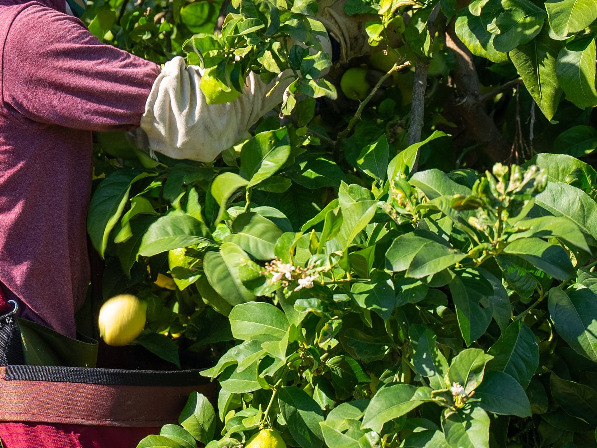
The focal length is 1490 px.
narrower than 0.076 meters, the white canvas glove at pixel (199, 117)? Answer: No
